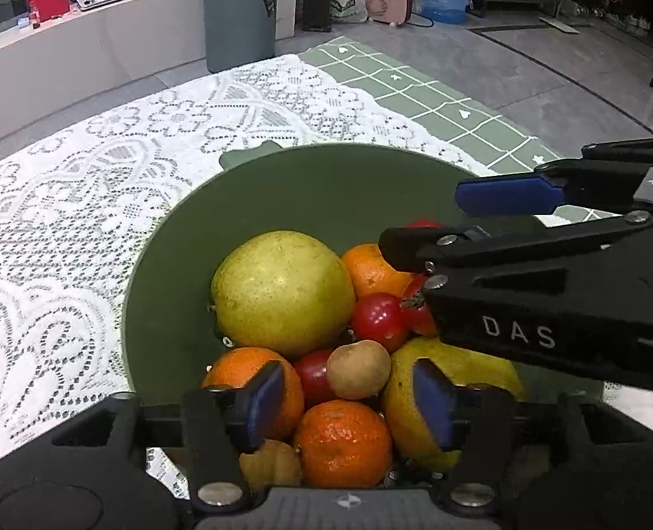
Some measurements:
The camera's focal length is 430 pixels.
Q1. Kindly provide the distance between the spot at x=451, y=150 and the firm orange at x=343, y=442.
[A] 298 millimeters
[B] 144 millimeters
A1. [A] 298 millimeters

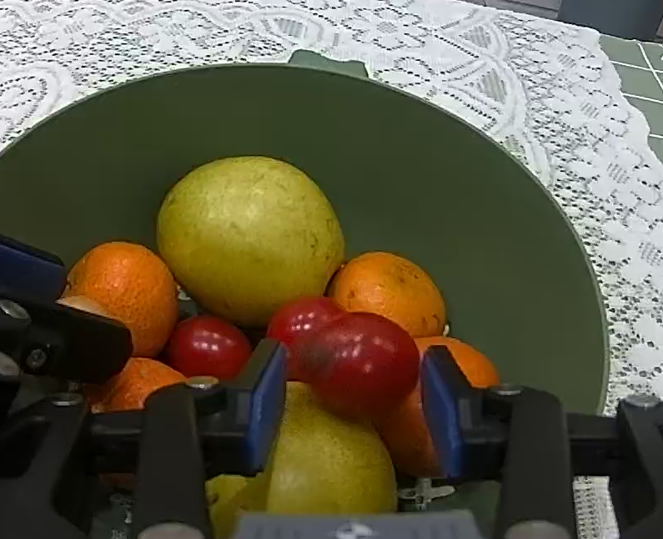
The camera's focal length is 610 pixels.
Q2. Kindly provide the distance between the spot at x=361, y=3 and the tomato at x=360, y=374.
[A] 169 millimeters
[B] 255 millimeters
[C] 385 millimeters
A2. [C] 385 millimeters

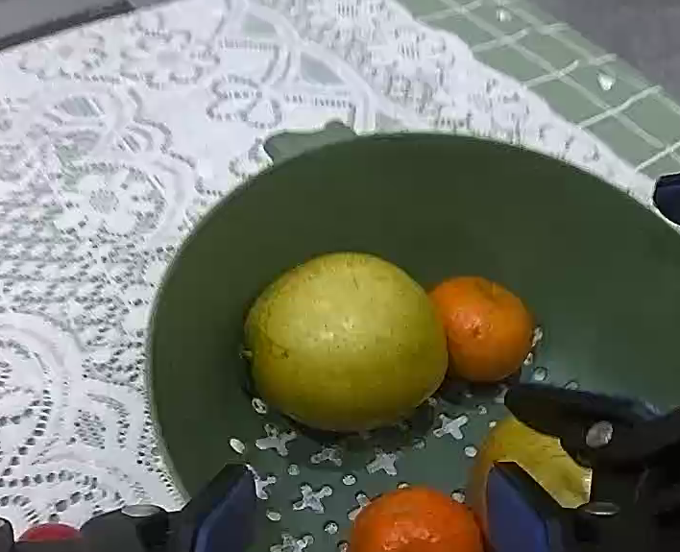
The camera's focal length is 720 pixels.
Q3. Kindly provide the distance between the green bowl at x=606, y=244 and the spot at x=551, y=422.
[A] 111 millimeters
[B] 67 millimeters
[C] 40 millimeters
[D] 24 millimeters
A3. [A] 111 millimeters

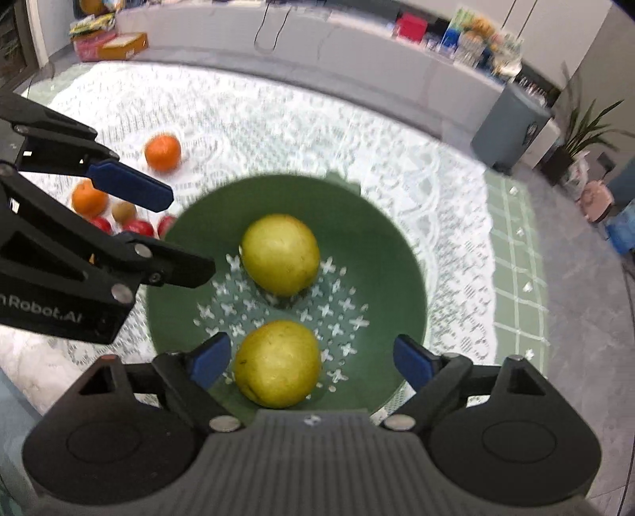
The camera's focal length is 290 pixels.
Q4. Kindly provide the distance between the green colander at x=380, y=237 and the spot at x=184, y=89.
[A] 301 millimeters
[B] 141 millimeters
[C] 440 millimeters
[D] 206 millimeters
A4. [C] 440 millimeters

